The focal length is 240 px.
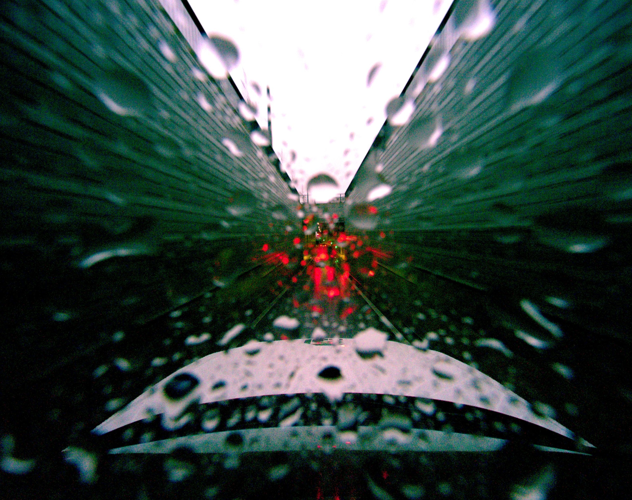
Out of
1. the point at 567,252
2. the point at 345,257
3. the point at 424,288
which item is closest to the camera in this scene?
the point at 567,252

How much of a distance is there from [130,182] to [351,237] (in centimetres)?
1898

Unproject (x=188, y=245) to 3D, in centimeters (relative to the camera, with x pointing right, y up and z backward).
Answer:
(-223, 4, -399)

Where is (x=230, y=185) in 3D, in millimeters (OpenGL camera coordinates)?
(-2249, 1549, -5905)

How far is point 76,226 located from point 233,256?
12.4ft

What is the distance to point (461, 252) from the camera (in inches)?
176

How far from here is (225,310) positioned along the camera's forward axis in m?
5.35

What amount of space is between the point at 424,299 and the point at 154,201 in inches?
241

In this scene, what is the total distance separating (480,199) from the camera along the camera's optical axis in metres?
3.84

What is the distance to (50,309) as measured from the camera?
194 centimetres

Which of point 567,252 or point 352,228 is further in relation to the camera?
point 352,228

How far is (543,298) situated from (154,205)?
502 cm

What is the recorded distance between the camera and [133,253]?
9.26ft

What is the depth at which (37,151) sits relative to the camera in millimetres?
1863

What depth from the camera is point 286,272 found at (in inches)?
548

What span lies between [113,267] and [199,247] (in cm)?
180

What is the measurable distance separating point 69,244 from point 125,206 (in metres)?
0.75

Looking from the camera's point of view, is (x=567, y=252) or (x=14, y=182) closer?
(x=14, y=182)

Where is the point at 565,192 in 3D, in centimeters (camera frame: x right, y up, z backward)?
(261, 60, -252)

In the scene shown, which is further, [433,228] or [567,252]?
[433,228]

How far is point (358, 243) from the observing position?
668 inches

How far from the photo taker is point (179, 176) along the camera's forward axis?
380cm

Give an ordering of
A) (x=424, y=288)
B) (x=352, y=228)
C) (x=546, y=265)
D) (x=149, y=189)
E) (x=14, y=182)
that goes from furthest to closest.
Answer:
(x=352, y=228)
(x=424, y=288)
(x=149, y=189)
(x=546, y=265)
(x=14, y=182)
